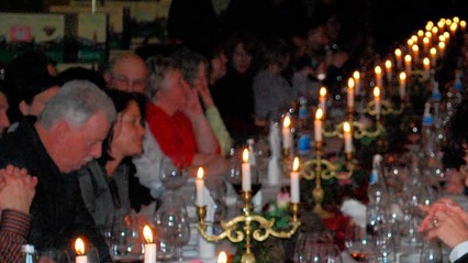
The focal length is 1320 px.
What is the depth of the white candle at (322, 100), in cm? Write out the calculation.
Edge pixels: (324, 86), (323, 110)
Physical size ≈ 13.1 cm
Apparent size = √((324 − 323)² + (110 − 86)²) = 24 px
Depth = focal length × physical size ÷ apparent size = 1320 × 13.1 ÷ 24 = 720.5 cm
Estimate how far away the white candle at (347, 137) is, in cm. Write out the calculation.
Edge pixels: (346, 121), (349, 155)
Physical size ≈ 13.9 cm
Apparent size = √((349 − 346)² + (155 − 121)²) = 34 px
Depth = focal length × physical size ÷ apparent size = 1320 × 13.9 ÷ 34 = 539.6 cm
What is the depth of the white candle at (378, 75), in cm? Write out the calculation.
Edge pixels: (379, 65), (379, 87)
Physical size ≈ 12.9 cm
Apparent size = 87 − 65 = 22 px
Depth = focal length × physical size ÷ apparent size = 1320 × 12.9 ÷ 22 = 774.0 cm
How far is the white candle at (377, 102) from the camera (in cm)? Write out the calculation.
Edge pixels: (376, 84), (377, 119)
Physical size ≈ 17.2 cm
Apparent size = √((377 − 376)² + (119 − 84)²) = 35 px
Depth = focal length × physical size ÷ apparent size = 1320 × 17.2 ÷ 35 = 648.7 cm
